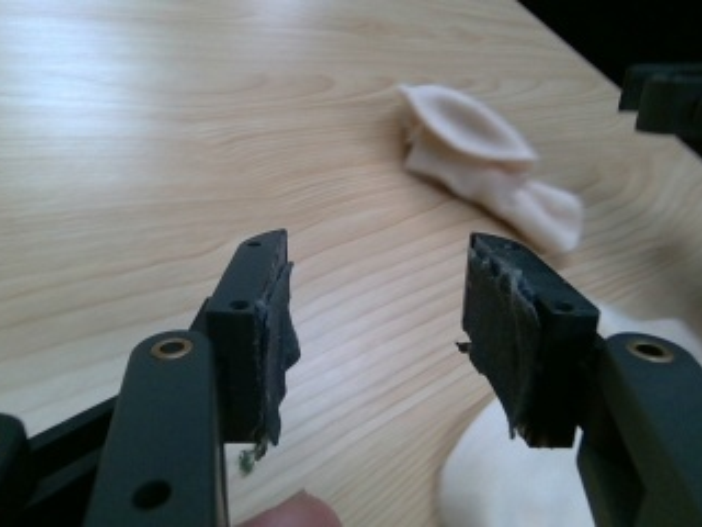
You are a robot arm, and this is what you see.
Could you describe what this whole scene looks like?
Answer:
Two dark gripper jaws with worn, frayed pads reach in over a light wood-grain surface. Beyond them lies a crumpled, pale pinkish-beige piece of fabric that looks like a sock, and a white rounded item is partly hidden behind the right jaw. A fingertip pokes in at the bottom edge, and the background is slightly blurry.
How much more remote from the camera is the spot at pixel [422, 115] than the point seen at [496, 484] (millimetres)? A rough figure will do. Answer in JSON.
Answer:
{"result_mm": 72}
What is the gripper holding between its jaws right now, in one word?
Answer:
Nothing
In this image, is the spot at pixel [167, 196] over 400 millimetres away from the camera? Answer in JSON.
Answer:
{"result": false}
